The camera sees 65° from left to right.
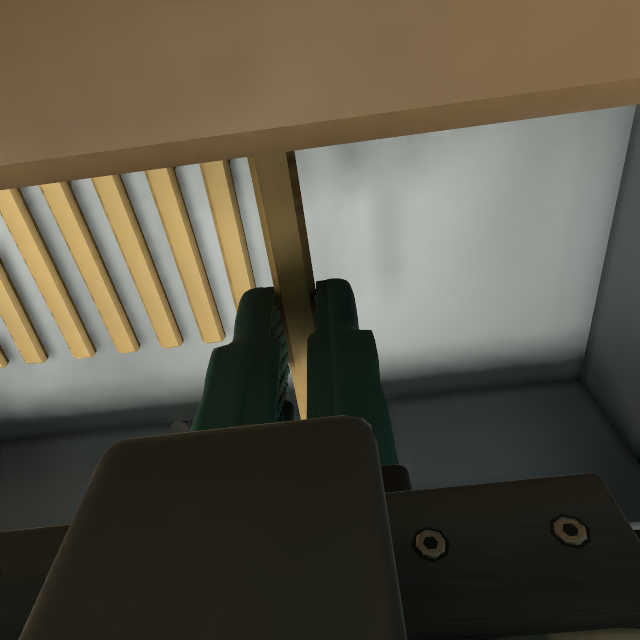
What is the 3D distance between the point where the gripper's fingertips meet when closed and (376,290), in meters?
0.094

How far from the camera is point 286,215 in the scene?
0.133 meters

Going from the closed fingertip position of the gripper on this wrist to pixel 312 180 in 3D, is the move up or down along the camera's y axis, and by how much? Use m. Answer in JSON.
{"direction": "up", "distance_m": 0.060}

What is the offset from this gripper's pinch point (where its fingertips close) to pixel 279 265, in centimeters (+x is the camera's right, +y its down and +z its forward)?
(-0.6, -1.6, -1.7)

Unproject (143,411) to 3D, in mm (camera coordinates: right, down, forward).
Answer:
(-101, 52, 285)

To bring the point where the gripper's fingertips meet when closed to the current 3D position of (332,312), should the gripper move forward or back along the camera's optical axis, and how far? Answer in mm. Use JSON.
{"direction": "back", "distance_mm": 25}

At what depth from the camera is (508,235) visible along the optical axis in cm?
23.0

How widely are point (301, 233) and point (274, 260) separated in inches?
0.43

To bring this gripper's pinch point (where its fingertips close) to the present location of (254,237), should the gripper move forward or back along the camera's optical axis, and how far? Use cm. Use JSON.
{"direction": "forward", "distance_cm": 7.0}

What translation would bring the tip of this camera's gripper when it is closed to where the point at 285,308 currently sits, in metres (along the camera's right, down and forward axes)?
(-0.004, -0.004, -0.009)

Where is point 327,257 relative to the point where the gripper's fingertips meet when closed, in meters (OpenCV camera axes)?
(0.009, -0.030, 0.076)

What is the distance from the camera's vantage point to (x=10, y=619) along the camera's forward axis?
0.064 metres

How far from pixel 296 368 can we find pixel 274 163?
0.066 metres

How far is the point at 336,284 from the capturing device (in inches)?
5.70

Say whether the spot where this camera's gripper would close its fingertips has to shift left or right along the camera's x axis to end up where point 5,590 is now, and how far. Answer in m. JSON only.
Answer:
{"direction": "left", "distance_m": 0.036}

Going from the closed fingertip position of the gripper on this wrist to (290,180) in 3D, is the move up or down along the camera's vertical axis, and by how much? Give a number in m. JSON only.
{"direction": "up", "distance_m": 0.036}

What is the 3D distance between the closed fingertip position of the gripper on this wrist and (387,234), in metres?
0.089

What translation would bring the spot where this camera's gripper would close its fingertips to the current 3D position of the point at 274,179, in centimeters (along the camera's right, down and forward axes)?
(-0.6, -3.6, -3.0)

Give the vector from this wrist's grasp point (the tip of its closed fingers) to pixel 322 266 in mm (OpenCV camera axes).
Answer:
(7, -26, 79)
